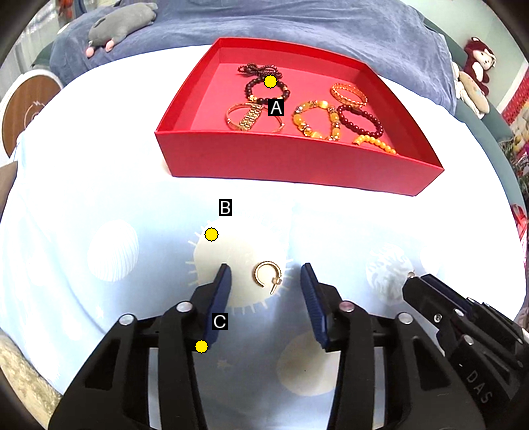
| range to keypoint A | 23.6 centimetres |
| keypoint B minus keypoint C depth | 7.2 centimetres |
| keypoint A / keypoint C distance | 29.1 centimetres |
